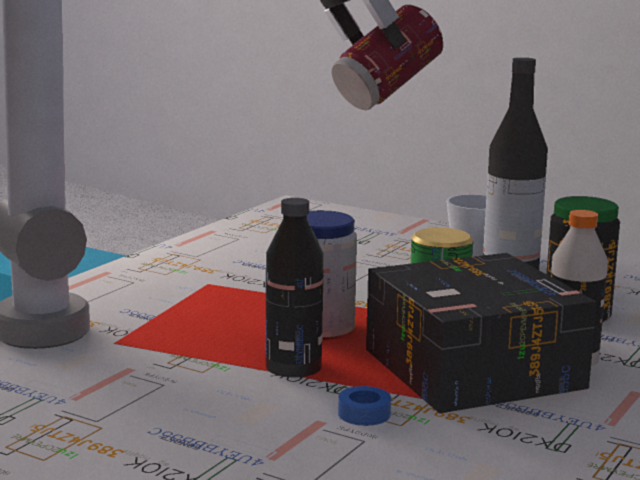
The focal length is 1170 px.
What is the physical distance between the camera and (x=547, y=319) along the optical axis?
1.198m

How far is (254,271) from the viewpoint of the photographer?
1.612 metres

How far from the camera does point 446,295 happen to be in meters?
1.226

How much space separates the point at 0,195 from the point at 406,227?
12.004 feet

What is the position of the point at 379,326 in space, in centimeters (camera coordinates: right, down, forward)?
(6.6, 9.6, 129.7)

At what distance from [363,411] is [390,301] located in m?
0.157

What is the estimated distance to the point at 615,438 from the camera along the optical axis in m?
1.134

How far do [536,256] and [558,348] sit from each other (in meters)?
0.351

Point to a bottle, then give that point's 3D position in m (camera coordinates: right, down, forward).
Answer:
(517,174), at (0.254, -0.084, 1.506)

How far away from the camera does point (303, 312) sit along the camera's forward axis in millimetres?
1242

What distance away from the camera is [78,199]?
5.101 m

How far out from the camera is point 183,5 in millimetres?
4689

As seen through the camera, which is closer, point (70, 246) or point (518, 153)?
point (70, 246)

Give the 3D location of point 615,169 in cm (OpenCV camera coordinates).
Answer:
(92.1, -22.0, 364.7)

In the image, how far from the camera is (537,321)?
3.916 ft

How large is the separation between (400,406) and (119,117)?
4.061m

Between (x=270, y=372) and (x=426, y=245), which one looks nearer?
(x=270, y=372)

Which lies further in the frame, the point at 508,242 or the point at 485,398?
the point at 508,242
